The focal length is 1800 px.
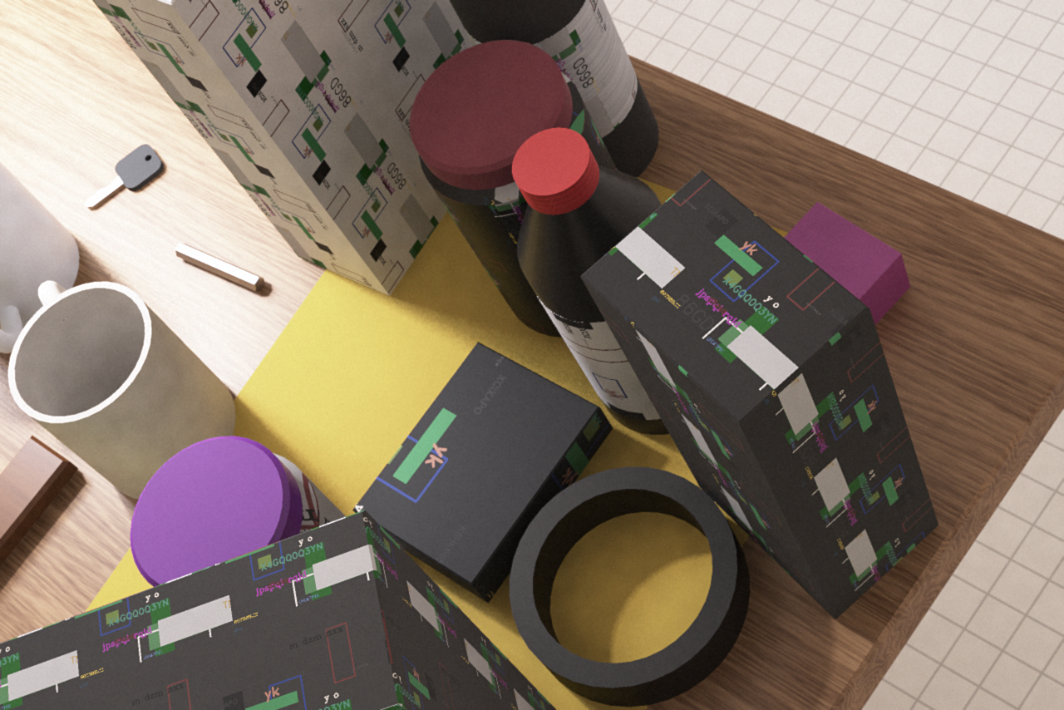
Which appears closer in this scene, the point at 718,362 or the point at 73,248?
the point at 718,362

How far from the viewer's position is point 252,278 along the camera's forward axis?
2.937 ft

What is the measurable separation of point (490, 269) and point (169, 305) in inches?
8.15

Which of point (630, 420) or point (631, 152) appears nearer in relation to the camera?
point (630, 420)

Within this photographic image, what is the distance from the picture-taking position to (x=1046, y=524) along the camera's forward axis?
1.662m

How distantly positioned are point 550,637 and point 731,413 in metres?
0.188

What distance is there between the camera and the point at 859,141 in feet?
6.340

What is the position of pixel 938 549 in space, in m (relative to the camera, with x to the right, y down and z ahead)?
(0.163, 0.078, 0.722)

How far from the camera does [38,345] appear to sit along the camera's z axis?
0.829 m

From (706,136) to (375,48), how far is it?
0.167 m

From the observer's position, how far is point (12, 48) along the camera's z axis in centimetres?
104.7

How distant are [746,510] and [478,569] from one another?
0.123 meters

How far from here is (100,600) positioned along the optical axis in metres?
0.838

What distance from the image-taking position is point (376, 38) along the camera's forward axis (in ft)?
2.605

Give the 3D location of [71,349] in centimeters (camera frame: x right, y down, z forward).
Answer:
(-21.6, -0.3, 84.7)

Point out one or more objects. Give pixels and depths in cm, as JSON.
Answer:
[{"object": "mug", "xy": [95, 364], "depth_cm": 86.2}]

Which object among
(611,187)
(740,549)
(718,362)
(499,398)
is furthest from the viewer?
(499,398)

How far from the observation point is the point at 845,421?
0.620m
